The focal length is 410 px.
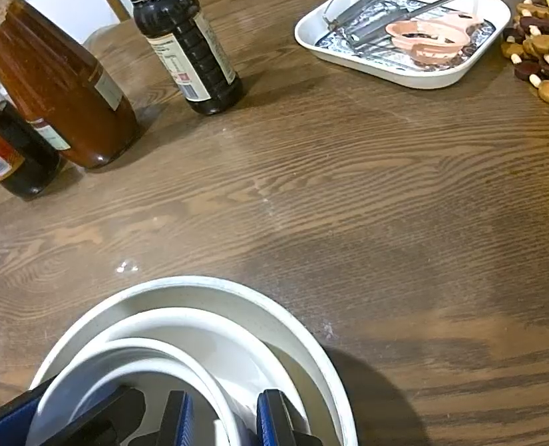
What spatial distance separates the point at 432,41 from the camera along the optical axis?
254 millimetres

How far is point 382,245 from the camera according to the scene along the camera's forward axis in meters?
0.203

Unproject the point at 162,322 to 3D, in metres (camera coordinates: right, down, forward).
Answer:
(-0.041, 0.036, 0.141)

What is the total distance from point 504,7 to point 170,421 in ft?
1.158

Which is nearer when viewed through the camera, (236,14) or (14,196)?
(14,196)

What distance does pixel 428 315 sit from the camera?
0.572 ft

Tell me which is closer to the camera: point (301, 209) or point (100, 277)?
point (301, 209)

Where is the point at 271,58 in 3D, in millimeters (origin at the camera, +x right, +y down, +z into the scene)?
(1, -144, 338)

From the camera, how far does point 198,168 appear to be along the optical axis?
11.13 inches

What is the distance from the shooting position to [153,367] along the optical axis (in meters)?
0.125

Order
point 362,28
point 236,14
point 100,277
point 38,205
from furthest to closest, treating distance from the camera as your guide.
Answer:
point 236,14 → point 38,205 → point 362,28 → point 100,277

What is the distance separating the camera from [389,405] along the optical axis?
15.6 cm

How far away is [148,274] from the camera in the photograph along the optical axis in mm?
241

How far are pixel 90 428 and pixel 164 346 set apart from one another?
0.120 feet

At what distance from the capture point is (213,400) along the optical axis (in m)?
0.107

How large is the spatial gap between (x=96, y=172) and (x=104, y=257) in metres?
0.101

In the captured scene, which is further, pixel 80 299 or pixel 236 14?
pixel 236 14

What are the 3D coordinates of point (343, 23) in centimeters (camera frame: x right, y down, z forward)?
(5.9, -16.3, 30.3)

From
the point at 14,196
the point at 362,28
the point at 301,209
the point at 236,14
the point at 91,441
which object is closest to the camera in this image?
the point at 91,441

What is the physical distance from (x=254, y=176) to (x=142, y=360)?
155 mm

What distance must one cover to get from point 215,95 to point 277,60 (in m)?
0.073

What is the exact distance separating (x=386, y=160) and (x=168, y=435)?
0.640 feet

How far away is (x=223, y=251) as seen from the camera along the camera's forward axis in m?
0.232
